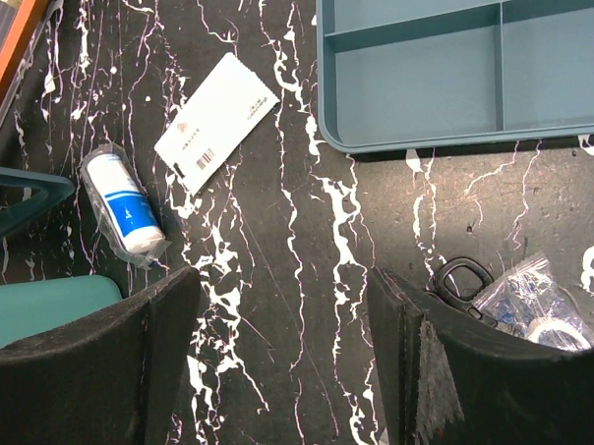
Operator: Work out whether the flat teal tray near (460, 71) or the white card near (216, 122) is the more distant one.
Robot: white card
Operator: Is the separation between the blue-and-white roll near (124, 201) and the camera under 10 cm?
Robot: no
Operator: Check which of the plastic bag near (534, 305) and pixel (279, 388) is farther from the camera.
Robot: pixel (279, 388)
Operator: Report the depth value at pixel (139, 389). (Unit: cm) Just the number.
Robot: 9.0
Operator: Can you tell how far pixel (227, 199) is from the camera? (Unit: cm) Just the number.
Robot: 30.4
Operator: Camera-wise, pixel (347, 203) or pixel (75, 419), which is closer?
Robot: pixel (75, 419)
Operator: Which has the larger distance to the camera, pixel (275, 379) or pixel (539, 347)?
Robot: pixel (275, 379)
